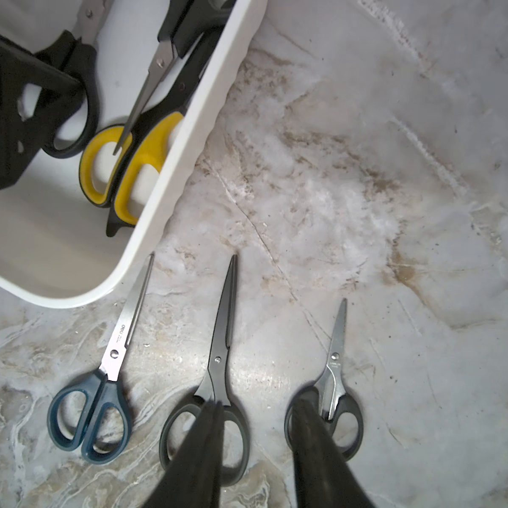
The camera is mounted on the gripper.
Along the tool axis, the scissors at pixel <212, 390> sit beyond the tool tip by 9.2 cm.
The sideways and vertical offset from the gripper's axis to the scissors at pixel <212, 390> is 3.8 cm to the left and 10.2 cm down.
